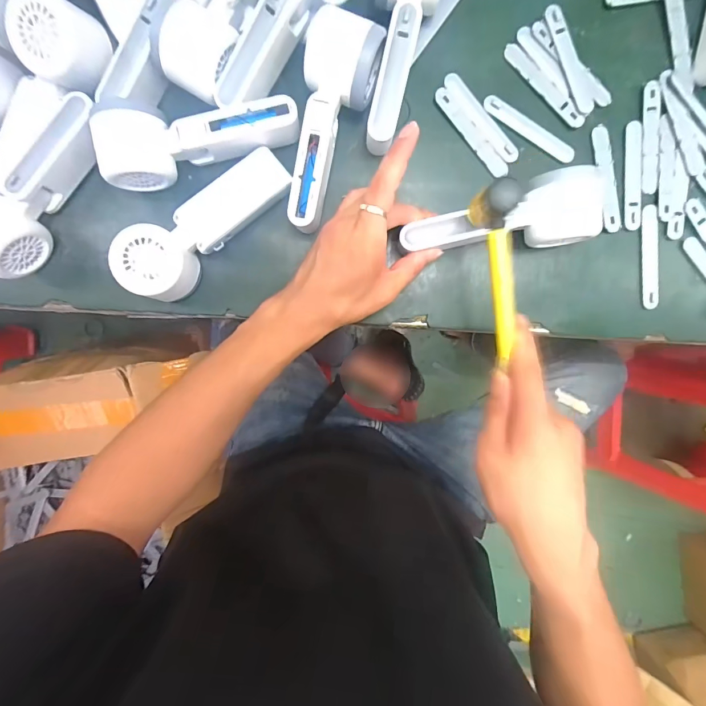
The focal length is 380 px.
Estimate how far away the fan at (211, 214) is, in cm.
33.3
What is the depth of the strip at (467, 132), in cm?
33.9
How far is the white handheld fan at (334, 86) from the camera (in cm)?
31.1
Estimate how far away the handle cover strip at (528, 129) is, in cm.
34.1
